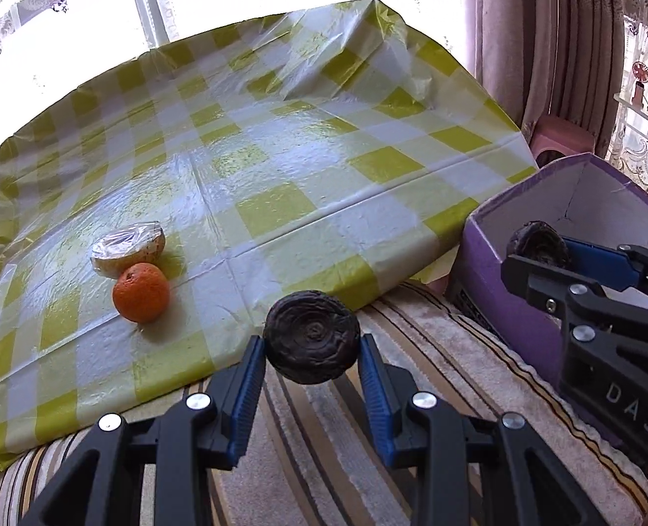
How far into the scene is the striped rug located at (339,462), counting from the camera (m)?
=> The depth is 0.103 m.
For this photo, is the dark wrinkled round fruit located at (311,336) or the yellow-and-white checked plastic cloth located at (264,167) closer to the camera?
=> The dark wrinkled round fruit is in front.
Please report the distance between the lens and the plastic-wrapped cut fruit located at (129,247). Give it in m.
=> 0.188 m.
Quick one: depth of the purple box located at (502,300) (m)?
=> Maybe 0.179 m.
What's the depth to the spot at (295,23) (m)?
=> 0.476 m or so.
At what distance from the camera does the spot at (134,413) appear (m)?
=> About 0.140 m from the camera.
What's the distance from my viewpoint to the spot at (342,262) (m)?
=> It's roughly 0.200 m from the lens.
